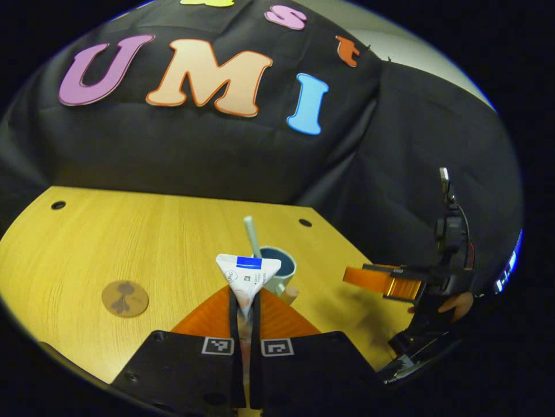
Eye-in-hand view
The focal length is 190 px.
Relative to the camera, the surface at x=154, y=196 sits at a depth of 50.4 cm.
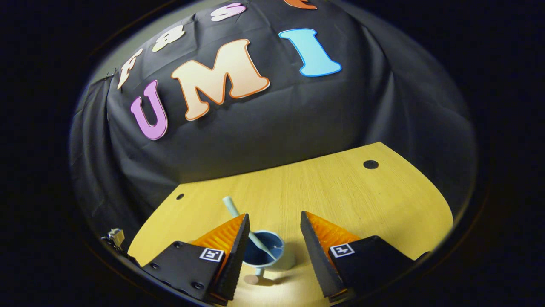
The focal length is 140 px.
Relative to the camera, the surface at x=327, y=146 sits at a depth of 52.7 cm.
